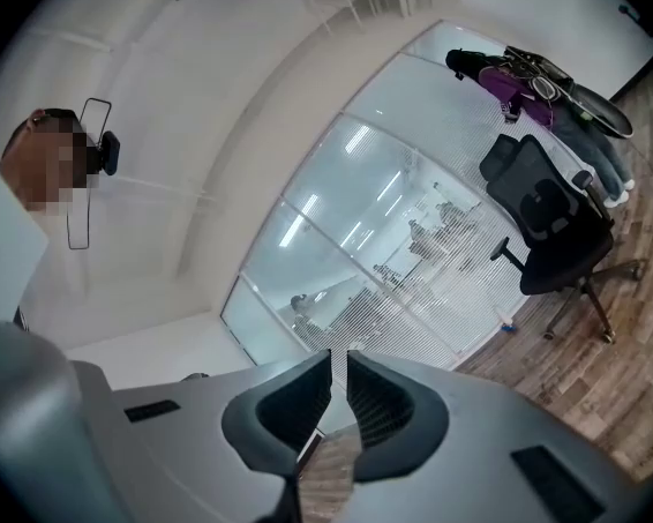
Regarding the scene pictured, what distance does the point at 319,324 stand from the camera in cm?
142.0

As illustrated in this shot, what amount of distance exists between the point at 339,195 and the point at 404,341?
1197 millimetres

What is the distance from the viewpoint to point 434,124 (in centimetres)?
92.5

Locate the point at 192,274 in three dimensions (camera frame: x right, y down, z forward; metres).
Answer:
(-2.039, 0.187, 2.287)

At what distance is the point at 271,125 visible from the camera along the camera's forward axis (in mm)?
1503

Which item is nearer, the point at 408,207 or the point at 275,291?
the point at 408,207

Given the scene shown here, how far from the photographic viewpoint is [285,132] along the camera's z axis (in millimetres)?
1437

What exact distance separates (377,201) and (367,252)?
14.70 inches

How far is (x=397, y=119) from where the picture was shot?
1.035m

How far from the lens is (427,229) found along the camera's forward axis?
41.30 inches

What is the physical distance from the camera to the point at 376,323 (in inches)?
47.91

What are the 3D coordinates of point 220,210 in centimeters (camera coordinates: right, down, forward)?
(-125.8, -60.3, 186.8)

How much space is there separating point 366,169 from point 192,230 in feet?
7.092

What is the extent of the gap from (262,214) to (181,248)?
1380mm

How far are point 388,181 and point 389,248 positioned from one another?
18.88 inches

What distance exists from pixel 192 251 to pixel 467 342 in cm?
318.6

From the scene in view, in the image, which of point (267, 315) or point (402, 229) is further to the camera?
point (267, 315)

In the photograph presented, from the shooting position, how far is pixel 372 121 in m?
1.119

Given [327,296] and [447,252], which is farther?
[327,296]

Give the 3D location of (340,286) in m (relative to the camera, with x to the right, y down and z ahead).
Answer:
(0.110, 0.195, 1.317)

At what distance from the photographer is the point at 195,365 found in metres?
1.499
